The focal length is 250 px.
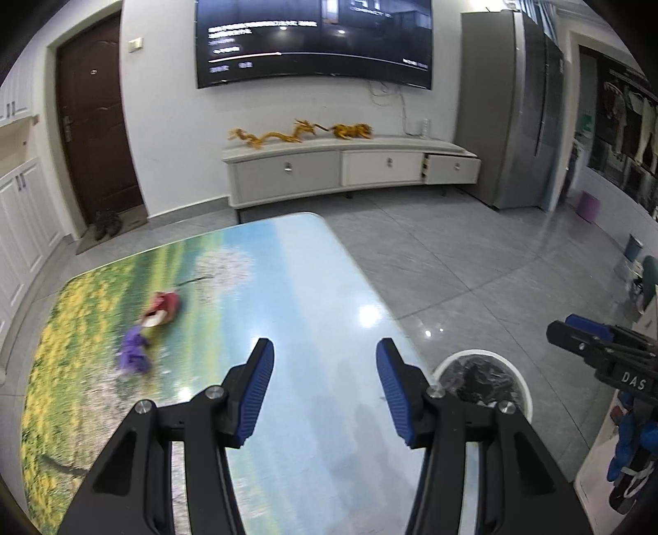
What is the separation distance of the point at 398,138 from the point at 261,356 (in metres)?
1.856

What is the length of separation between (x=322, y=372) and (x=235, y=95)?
1515mm

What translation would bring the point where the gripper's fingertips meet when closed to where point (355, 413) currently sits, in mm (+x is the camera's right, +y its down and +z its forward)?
(26, 84, 65)

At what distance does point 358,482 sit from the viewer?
14.8cm

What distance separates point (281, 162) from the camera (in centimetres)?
121.1

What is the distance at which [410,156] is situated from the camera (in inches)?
56.48

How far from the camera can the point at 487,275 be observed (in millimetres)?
1043

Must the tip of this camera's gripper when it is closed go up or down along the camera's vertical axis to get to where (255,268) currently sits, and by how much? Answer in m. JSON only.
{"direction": "up", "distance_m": 0.047}

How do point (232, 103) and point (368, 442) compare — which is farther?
point (232, 103)

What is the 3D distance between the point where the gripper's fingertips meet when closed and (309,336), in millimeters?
133

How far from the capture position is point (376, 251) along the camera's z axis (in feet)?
3.859

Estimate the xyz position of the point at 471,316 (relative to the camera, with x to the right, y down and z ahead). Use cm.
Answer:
(56.9, 15.3, 85.9)

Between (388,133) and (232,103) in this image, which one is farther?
(388,133)

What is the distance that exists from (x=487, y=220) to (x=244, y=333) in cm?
182.4

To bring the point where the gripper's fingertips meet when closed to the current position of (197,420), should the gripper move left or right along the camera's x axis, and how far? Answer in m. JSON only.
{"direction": "left", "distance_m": 0.039}

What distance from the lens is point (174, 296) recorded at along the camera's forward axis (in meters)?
0.274

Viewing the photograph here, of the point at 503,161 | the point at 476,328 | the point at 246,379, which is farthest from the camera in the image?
the point at 503,161

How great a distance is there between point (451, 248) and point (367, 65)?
4.050ft

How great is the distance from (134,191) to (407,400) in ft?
7.842

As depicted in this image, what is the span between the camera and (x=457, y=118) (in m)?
1.630

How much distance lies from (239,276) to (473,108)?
2.183 metres

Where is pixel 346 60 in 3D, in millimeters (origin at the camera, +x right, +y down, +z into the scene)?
(126, -1299, 1093)

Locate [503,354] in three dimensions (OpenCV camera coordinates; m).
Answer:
(0.639, 0.278, 0.713)

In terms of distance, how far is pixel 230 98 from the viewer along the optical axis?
43.39 inches

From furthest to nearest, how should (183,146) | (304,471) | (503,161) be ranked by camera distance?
1. (503,161)
2. (183,146)
3. (304,471)

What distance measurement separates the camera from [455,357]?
43.3 centimetres
